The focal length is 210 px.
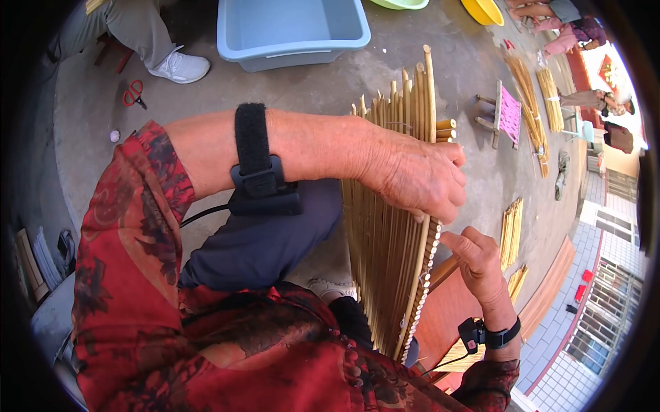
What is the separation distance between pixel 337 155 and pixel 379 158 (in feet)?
0.12

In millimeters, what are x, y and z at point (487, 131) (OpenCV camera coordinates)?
(799, -371, 806)

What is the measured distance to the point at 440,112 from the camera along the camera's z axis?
0.72 meters

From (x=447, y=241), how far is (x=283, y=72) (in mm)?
631

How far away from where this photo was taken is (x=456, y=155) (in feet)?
0.61

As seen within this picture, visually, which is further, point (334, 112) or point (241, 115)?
point (334, 112)

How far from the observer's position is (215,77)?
1.654 ft

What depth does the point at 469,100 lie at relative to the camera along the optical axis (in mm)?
752

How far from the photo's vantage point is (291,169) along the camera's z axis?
0.486ft

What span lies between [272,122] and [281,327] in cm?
16.7

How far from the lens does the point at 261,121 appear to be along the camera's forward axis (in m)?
0.13

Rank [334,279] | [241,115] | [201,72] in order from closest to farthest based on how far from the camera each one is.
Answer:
[241,115] → [201,72] → [334,279]

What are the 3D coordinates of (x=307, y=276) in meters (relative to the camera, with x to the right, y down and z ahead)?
(-0.085, 0.265, 0.737)

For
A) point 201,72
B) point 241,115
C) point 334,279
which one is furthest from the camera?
point 334,279

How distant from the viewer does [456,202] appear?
189 mm

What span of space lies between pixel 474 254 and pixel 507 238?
4.051ft

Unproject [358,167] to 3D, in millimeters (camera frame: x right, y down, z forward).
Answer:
(22, -29, 164)

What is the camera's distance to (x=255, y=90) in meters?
0.54

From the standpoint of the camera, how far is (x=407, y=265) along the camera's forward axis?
0.26 metres

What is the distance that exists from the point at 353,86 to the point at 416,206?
60.5cm

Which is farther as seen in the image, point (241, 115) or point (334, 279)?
point (334, 279)

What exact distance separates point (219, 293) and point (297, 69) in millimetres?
640

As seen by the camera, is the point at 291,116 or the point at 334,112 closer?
the point at 291,116
